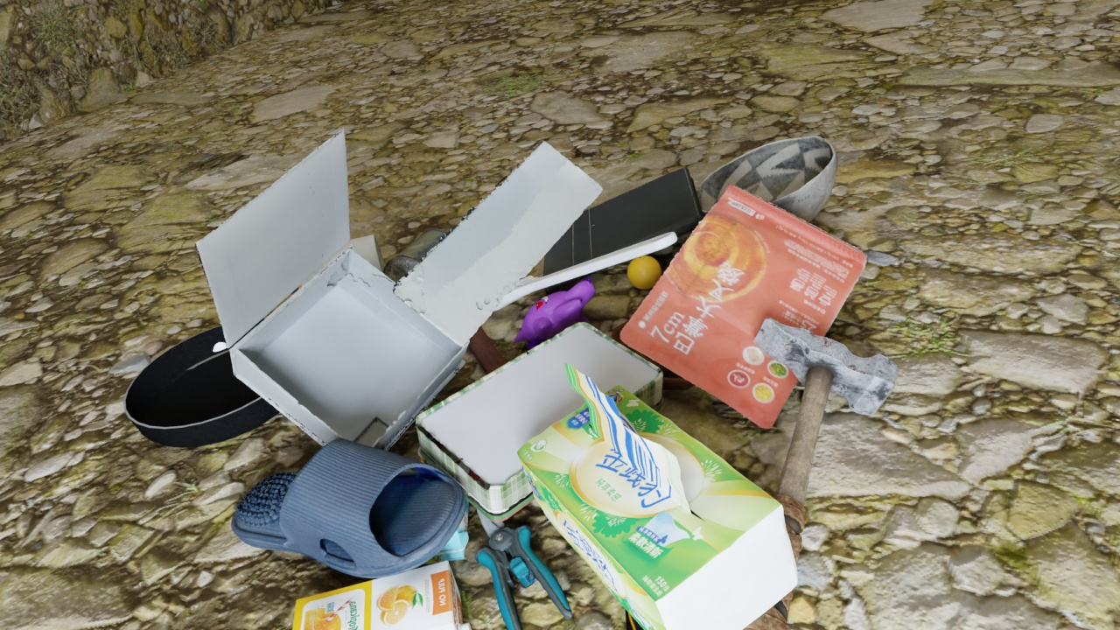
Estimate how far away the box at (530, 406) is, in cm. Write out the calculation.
Opposite edges: (452, 476), (624, 345)
Physical size ≈ 18.9 cm
Apparent size = √((624 − 452)² + (476 − 345)²) = 216 px
Focal length ≈ 800 px
Depth = focal length × physical size / apparent size = 800 × 18.9 / 216 = 70.0 cm
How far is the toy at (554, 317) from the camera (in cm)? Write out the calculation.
Opposite edges: (517, 334), (594, 293)
Physical size ≈ 9.6 cm
Apparent size = √((594 − 517)² + (334 − 293)²) = 87 px
Depth = focal length × physical size / apparent size = 800 × 9.6 / 87 = 88.3 cm
